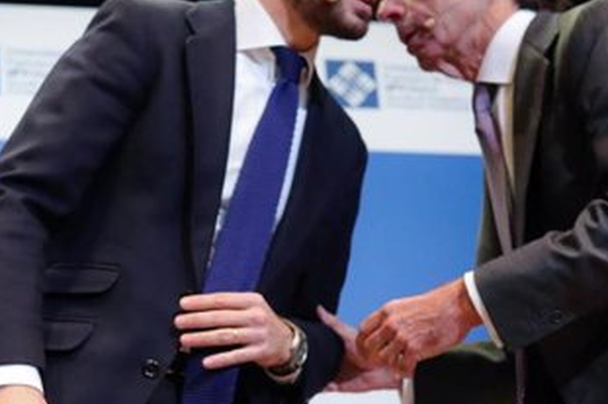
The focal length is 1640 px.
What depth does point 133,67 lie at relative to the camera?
2.56 m

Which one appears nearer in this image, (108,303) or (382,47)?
(108,303)

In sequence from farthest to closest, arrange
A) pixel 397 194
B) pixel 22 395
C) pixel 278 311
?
pixel 397 194
pixel 278 311
pixel 22 395

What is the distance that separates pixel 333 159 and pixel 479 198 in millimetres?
2099

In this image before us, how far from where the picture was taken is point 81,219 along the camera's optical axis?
254 cm

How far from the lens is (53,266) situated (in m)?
2.50

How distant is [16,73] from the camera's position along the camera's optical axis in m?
4.57

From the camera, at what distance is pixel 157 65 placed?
8.55ft

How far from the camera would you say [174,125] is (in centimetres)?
258

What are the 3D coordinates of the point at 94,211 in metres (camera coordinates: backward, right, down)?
(-2.54, -0.32, 0.02)

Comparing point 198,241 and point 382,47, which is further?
point 382,47

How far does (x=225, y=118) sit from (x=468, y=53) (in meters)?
0.62

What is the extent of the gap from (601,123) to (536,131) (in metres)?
0.15

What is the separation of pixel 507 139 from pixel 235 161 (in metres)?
0.47

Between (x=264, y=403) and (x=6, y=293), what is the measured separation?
48 cm

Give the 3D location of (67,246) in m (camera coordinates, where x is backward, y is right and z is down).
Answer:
(-2.53, -0.36, 0.07)

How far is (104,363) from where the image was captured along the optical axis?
2.44 m

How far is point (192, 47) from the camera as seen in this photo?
2619 millimetres

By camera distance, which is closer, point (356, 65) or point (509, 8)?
point (509, 8)

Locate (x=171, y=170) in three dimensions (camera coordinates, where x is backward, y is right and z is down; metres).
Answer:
(-2.56, -0.21, -0.05)

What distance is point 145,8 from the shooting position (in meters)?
2.63

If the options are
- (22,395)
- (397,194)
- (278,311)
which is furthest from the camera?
(397,194)

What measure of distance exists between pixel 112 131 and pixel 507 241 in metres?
0.74
